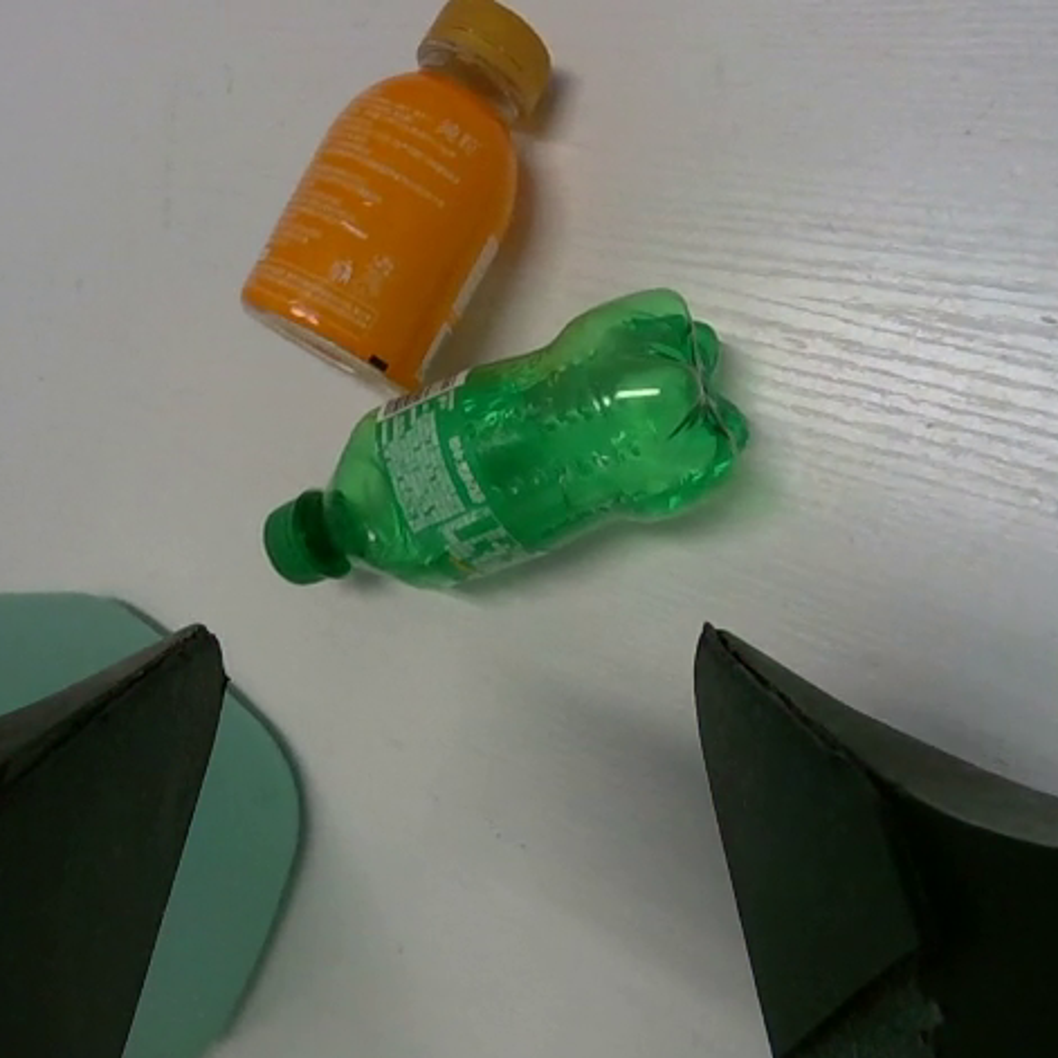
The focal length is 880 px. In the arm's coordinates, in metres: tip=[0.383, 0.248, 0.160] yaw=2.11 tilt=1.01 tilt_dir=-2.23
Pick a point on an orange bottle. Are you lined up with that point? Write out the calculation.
Orange bottle: at (387, 236)
Where the gripper would land if lowered straight down: (700, 619)
Offset right in the image ~ -0.072 m
Offset up in the image ~ 0.110 m
Image right, in the arm's axes = (cos(yaw), sin(yaw)) = (cos(2.11), sin(2.11)) = (-0.513, 0.858)
Image up, in the arm's axes = (-sin(yaw), cos(yaw)) = (-0.858, -0.513)
Move = offset right * image right + offset up * image up = -0.072 * (-0.513, 0.858) + 0.110 * (-0.858, -0.513) = (-0.057, -0.118) m
Goal = tip + move = (0.383, 0.248) + (-0.057, -0.118) = (0.326, 0.130) m
Distance to move = sqrt((-0.057)**2 + (-0.118)**2) = 0.131 m
Lined up (within 0.02 m)? 0.131 >= 0.02, so no
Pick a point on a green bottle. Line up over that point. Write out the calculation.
Green bottle: at (481, 470)
Where the gripper would land if lowered straight down: (700, 619)
Offset right in the image ~ -0.044 m
Offset up in the image ~ 0.041 m
Image right, in the arm's axes = (cos(yaw), sin(yaw)) = (cos(2.11), sin(2.11)) = (-0.513, 0.858)
Image up, in the arm's axes = (-sin(yaw), cos(yaw)) = (-0.858, -0.513)
Move = offset right * image right + offset up * image up = -0.044 * (-0.513, 0.858) + 0.041 * (-0.858, -0.513) = (-0.013, -0.059) m
Goal = tip + move = (0.383, 0.248) + (-0.013, -0.059) = (0.370, 0.189) m
Distance to move = sqrt((-0.013)**2 + (-0.059)**2) = 0.060 m
Lined up to begin with (within 0.02 m)? 0.060 >= 0.02, so no
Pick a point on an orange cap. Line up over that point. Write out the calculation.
Orange cap: at (511, 46)
Where the gripper would land if lowered straight down: (700, 619)
Offset right in the image ~ -0.047 m
Offset up in the image ~ 0.171 m
Image right, in the arm's axes = (cos(yaw), sin(yaw)) = (cos(2.11), sin(2.11)) = (-0.513, 0.858)
Image up, in the arm's axes = (-sin(yaw), cos(yaw)) = (-0.858, -0.513)
Move = offset right * image right + offset up * image up = -0.047 * (-0.513, 0.858) + 0.171 * (-0.858, -0.513) = (-0.123, -0.128) m
Goal = tip + move = (0.383, 0.248) + (-0.123, -0.128) = (0.260, 0.120) m
Distance to move = sqrt((-0.123)**2 + (-0.128)**2) = 0.178 m
Lined up to begin with (within 0.02 m)? 0.178 >= 0.02, so no
